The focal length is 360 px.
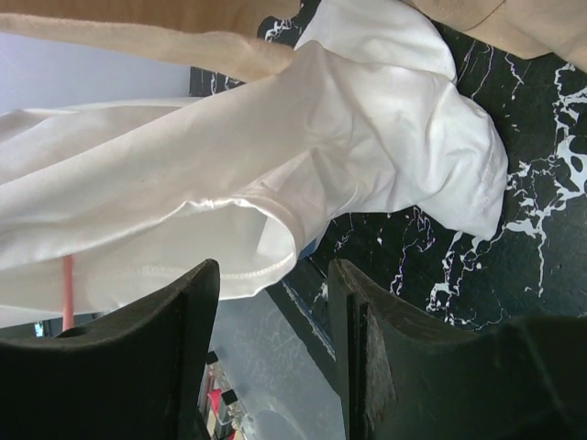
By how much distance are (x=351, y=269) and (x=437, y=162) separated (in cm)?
15.5

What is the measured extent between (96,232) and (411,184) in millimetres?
202

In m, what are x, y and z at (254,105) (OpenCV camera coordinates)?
(-0.021, -0.064, 0.195)

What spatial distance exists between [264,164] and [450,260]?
6.93 inches

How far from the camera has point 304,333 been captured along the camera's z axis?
1.644 feet

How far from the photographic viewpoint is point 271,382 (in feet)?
2.082

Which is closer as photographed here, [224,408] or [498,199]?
[498,199]

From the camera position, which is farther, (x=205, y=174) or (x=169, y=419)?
(x=205, y=174)

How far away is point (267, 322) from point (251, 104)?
1.519ft

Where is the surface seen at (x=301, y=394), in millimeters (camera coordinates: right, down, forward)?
(11, 262, 549)

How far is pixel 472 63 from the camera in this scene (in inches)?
9.64

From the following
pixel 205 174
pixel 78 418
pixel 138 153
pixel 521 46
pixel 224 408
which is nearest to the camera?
pixel 78 418

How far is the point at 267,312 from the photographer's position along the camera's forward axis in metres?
0.589

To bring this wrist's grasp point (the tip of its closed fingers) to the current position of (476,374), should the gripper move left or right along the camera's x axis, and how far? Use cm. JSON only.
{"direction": "right", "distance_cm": 2.9}

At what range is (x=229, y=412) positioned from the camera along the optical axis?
2.663ft

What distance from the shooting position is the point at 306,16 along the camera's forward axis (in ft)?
1.227

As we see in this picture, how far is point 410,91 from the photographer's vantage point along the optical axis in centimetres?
24.1

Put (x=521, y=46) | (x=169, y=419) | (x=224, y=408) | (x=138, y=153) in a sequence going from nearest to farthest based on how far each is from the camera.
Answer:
(x=169, y=419)
(x=138, y=153)
(x=521, y=46)
(x=224, y=408)

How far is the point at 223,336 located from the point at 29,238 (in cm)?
69.3

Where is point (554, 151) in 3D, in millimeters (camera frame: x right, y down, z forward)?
(157, -43, 216)

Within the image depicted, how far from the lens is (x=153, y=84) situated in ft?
2.272

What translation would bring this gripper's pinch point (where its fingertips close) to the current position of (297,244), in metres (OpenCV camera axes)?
(0.010, -0.007, 0.027)

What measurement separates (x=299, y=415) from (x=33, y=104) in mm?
683

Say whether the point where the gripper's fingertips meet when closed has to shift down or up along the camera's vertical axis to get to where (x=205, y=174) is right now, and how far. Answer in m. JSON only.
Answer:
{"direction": "up", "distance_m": 0.042}

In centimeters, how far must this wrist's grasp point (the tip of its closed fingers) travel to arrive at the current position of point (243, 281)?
4.8

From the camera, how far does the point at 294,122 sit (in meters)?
0.218

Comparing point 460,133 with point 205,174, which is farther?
point 460,133
